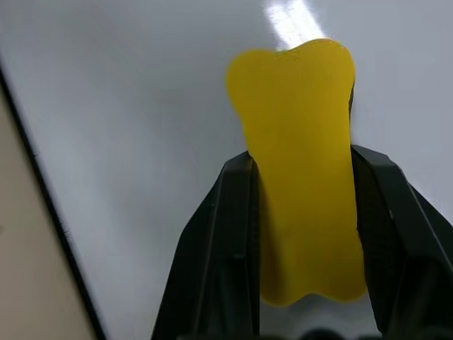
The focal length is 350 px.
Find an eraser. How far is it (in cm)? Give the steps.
Pixel: (300, 175)
Opposite edges: (288, 50), (305, 294)
Size in pixels = √((305 - 288)² + (294 - 50)²) = 245 px
True size ≈ 6.2 cm
Depth = focal length × true size / size in pixels = 350 × 6.2 / 245 = 8.9 cm
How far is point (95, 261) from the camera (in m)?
0.111
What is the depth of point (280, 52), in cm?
9.4
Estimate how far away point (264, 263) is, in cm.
8.6
